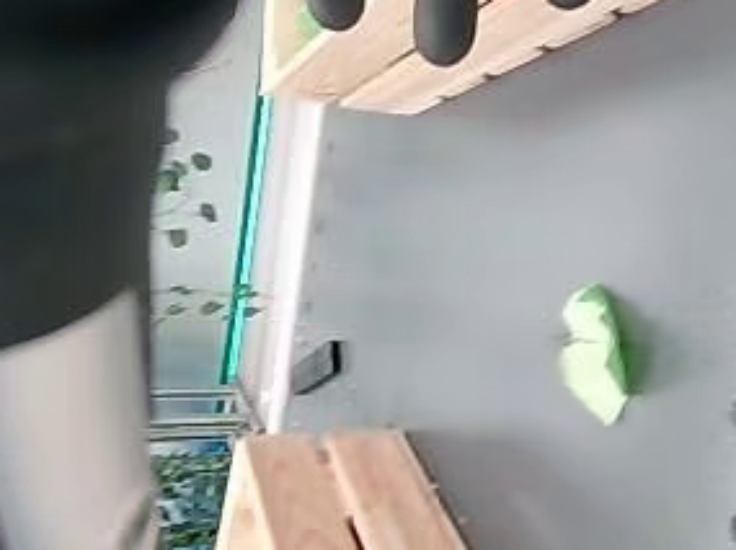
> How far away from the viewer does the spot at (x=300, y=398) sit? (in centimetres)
The estimated depth of the spot at (x=300, y=398) from the camera is 112.5 centimetres.
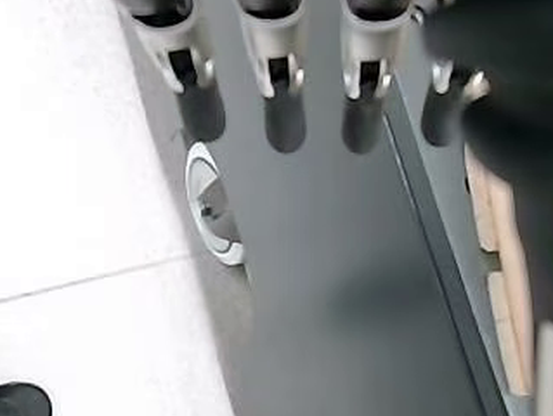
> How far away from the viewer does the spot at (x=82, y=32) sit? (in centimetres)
The estimated depth of the spot at (x=82, y=32) from the camera is 72.2 centimetres.
